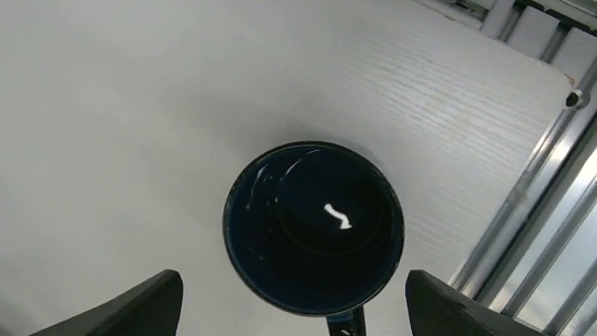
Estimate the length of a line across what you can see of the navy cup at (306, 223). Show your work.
True span ≈ 9.0 cm
Endpoints: (238, 176), (388, 280)
Span in the image = √((388 − 238)² + (280 − 176)²) = 183 px
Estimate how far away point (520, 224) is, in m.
0.28
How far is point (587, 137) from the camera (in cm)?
26.1
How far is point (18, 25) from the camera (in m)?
0.30
